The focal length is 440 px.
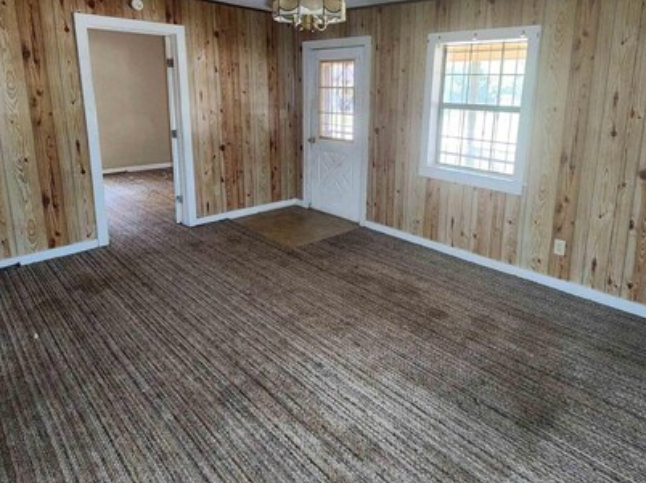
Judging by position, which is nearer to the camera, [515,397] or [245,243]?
[515,397]

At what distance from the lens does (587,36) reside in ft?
9.40

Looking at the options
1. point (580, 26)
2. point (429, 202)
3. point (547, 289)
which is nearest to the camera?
point (580, 26)

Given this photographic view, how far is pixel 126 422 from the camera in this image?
2160 mm

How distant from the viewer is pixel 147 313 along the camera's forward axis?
122 inches

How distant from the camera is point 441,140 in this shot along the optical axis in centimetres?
396

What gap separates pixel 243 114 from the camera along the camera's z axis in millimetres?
4842

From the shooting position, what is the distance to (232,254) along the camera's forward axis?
4066 mm

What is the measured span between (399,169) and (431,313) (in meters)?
1.75

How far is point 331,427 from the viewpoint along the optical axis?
2.13 m

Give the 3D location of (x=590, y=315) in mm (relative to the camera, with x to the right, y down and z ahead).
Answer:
(1885, 500, 3084)

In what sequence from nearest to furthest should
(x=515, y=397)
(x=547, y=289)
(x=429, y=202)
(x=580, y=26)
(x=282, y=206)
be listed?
(x=515, y=397) < (x=580, y=26) < (x=547, y=289) < (x=429, y=202) < (x=282, y=206)

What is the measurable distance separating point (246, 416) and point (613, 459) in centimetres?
162

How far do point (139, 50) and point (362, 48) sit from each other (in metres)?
4.81

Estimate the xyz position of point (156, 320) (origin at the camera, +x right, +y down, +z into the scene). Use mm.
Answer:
(-1096, 497, 3017)

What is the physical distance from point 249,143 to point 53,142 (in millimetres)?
1966

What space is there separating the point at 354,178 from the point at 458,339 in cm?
249

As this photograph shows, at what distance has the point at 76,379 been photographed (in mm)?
2447

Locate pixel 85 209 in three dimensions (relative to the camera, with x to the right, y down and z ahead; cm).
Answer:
(-214, -32, 402)

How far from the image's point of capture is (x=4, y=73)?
3296mm

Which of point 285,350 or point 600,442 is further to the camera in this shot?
point 285,350

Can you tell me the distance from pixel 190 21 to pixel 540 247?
152 inches

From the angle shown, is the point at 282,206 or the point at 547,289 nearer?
the point at 547,289
